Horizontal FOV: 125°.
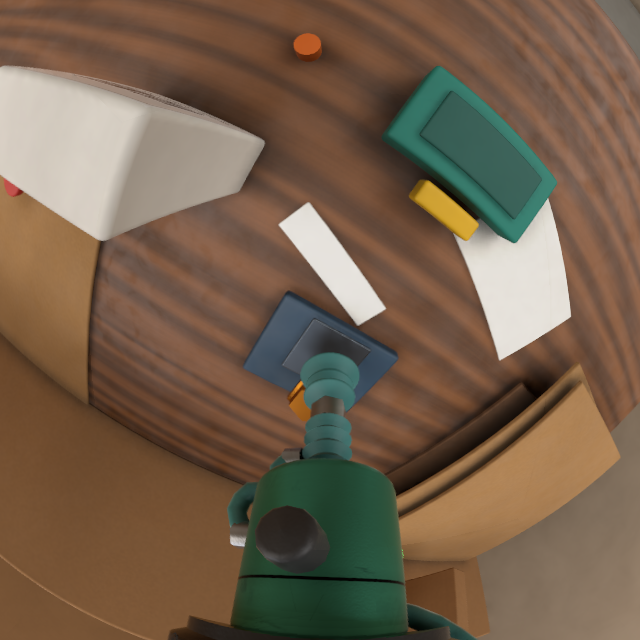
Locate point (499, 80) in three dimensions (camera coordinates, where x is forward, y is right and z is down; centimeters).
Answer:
(17.1, 16.7, -22.3)

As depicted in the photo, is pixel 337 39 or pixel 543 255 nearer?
pixel 337 39

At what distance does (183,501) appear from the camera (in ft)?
1.282

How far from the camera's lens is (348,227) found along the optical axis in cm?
25.6

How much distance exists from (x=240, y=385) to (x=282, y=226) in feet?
0.677

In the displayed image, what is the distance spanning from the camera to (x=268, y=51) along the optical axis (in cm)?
17.7

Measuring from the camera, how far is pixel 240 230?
10.28 inches

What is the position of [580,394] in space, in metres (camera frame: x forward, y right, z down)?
(0.255, 0.324, 0.093)

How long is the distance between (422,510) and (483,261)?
360 millimetres

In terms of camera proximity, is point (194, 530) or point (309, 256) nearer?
point (309, 256)

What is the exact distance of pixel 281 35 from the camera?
16.8 centimetres

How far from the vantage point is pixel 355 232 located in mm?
258

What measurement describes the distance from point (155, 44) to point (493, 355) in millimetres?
513

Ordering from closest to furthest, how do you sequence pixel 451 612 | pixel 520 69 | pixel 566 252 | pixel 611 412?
pixel 520 69 → pixel 566 252 → pixel 451 612 → pixel 611 412

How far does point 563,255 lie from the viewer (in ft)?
0.814

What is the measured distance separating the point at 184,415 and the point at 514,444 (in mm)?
465

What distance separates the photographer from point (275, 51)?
177 millimetres

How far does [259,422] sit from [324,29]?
18.21 inches

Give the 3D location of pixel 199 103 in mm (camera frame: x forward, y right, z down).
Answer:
(200, -110, -197)

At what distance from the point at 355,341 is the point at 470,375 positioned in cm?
16.7

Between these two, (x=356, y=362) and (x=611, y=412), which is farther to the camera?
(x=611, y=412)

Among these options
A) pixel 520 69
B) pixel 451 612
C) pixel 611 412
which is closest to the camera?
pixel 520 69

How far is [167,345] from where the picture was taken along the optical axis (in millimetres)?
332
